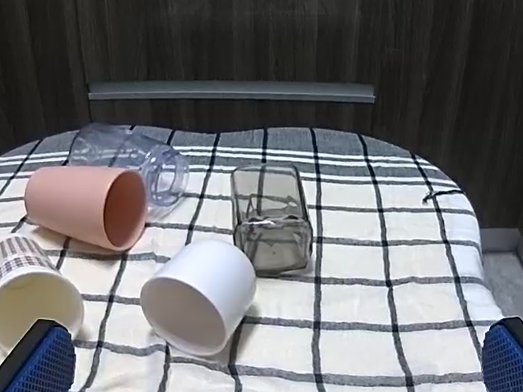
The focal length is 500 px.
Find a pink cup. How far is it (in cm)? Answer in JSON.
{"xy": [94, 204], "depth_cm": 40.7}
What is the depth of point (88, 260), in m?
0.422
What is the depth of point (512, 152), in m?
1.008
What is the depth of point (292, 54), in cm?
93.0
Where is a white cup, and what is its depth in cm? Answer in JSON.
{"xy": [196, 298], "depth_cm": 30.8}
